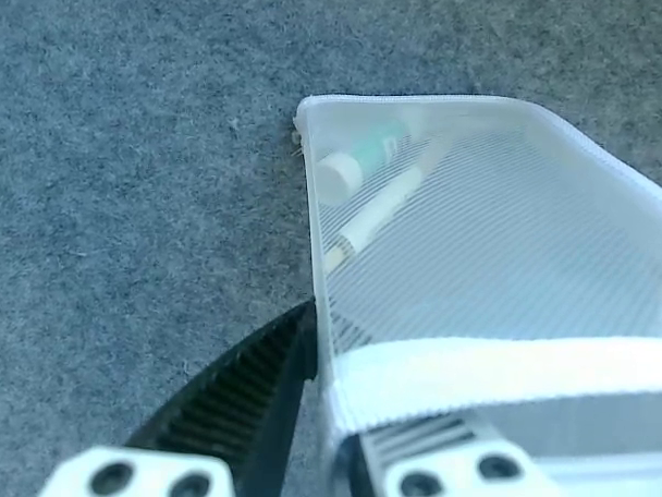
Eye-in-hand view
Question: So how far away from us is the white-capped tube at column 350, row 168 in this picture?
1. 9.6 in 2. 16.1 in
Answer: 1

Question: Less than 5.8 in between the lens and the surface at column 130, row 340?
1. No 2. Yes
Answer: 1

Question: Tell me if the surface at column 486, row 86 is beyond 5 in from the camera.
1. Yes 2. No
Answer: 1

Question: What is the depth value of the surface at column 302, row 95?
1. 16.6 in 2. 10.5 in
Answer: 2

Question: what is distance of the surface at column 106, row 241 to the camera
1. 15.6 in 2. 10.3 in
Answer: 2

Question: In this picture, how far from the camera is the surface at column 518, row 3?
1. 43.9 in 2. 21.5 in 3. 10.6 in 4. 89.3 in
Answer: 3

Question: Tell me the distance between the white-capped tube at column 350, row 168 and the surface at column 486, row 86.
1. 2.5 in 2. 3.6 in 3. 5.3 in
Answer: 2

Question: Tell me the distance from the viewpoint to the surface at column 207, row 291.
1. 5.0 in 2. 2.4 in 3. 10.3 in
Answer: 3

